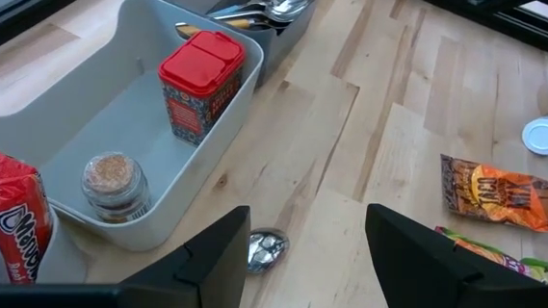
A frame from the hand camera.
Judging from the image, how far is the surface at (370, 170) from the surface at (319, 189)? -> Around 2.5 inches.
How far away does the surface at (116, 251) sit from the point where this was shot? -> Close to 9.4 inches.
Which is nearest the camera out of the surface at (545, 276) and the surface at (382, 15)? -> Going with the surface at (545, 276).
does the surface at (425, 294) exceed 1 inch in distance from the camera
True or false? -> true
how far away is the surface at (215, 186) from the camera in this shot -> Depth: 11.2 inches.
